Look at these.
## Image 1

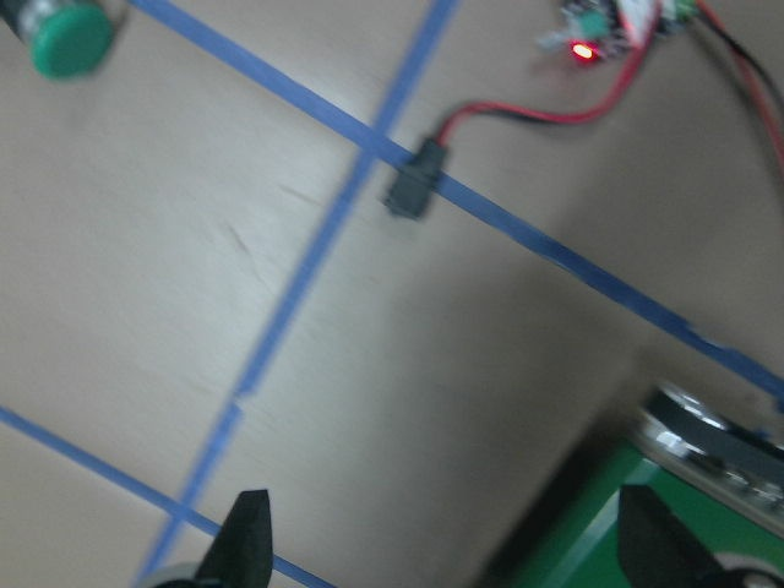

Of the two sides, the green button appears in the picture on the left.
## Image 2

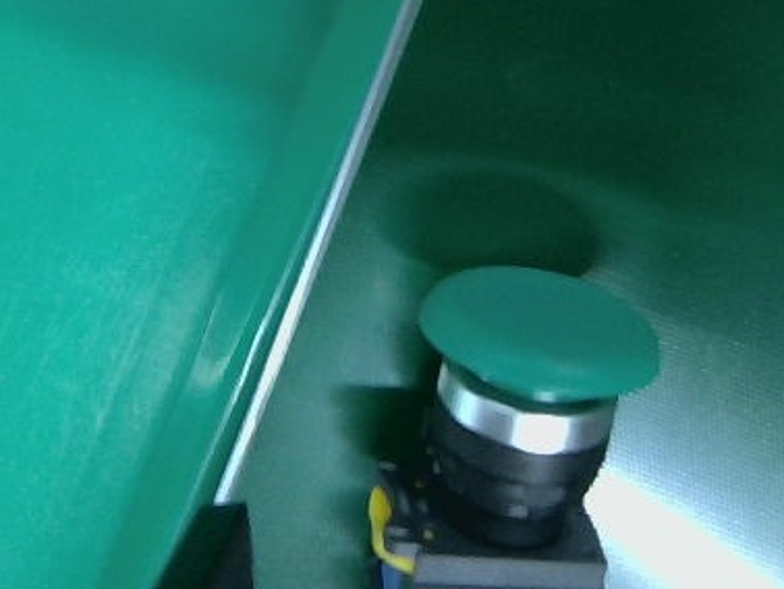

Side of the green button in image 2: right.
